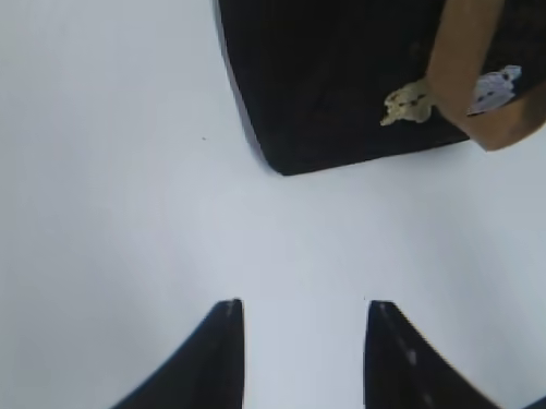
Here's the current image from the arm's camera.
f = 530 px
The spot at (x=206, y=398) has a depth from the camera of 8.1 centimeters.
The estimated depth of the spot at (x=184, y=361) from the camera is 9.0 centimeters.
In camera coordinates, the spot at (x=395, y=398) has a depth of 9.0 centimeters.
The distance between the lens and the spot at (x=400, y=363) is 8.9 centimeters.
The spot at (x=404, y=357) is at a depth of 9.1 centimeters.
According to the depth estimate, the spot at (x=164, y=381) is 8.5 centimeters from the camera.
